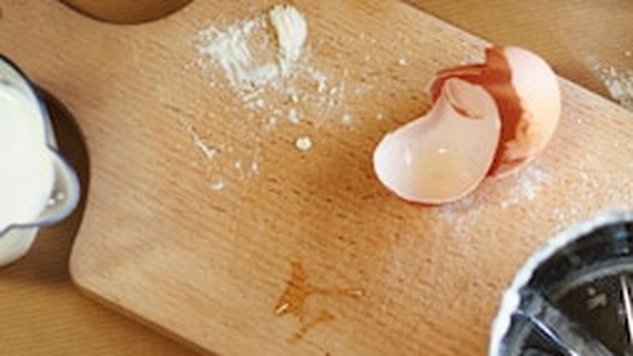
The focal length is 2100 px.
Q: How much distance separates the camera from the cracked eggshell at 442,148? In inches, please. Just the number.
A: 28.6
